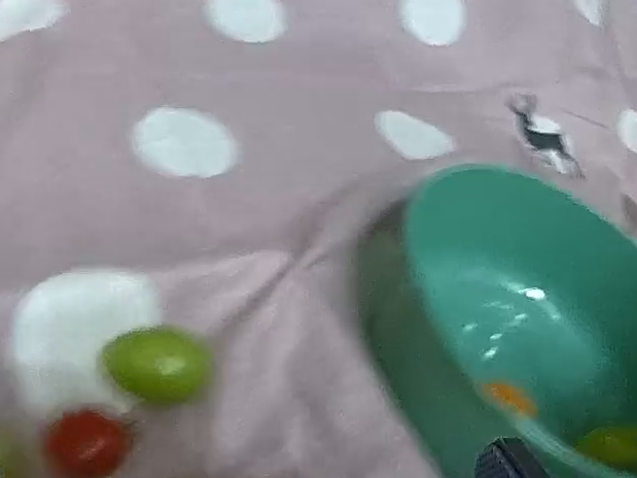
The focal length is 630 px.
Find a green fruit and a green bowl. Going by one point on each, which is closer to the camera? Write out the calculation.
Green fruit: pixel (161, 364), depth ≈ 25.5 cm
Green bowl: pixel (492, 275), depth ≈ 37.8 cm
Compare the depths: 25.5 < 37.8
Closer: green fruit
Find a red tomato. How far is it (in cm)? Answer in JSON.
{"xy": [86, 443], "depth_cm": 22.5}
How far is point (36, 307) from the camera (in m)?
0.25
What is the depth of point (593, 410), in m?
0.33
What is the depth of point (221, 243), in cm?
34.5
